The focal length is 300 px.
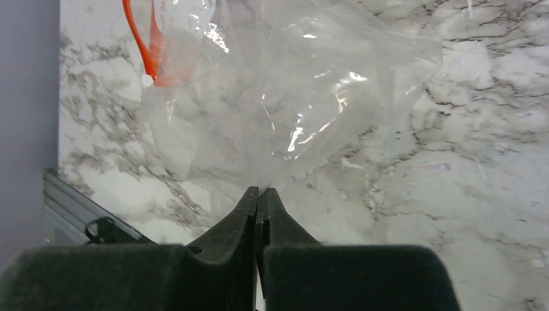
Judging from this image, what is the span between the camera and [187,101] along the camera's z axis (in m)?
0.32

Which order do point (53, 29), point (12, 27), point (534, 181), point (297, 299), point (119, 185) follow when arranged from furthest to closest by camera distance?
1. point (53, 29)
2. point (12, 27)
3. point (119, 185)
4. point (534, 181)
5. point (297, 299)

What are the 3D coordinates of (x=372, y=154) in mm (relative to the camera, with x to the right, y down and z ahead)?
(74, -1, 224)

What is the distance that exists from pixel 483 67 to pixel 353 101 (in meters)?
0.08

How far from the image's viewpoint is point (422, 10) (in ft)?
0.65

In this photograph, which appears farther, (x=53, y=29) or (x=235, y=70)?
(x=53, y=29)

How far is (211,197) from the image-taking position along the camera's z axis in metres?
0.32

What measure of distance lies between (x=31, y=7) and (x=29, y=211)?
342 millimetres

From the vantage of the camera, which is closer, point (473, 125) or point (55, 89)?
point (473, 125)

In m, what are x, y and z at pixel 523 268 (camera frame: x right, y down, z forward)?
(0.155, 0.070, 0.182)

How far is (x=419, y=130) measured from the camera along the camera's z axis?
0.674ft

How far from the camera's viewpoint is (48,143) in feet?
1.72

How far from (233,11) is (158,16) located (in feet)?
0.34

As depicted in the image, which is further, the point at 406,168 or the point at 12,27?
the point at 12,27

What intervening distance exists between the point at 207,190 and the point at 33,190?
0.42 m

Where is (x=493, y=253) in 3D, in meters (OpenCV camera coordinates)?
(0.142, 0.064, 0.190)

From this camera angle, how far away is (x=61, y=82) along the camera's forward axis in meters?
0.47

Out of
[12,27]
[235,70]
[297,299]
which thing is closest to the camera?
[297,299]

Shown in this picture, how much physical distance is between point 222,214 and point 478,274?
22.5 cm

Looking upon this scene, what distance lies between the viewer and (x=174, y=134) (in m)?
0.34

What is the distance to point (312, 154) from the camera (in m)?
0.25

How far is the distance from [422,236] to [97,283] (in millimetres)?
224

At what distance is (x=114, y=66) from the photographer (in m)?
0.39
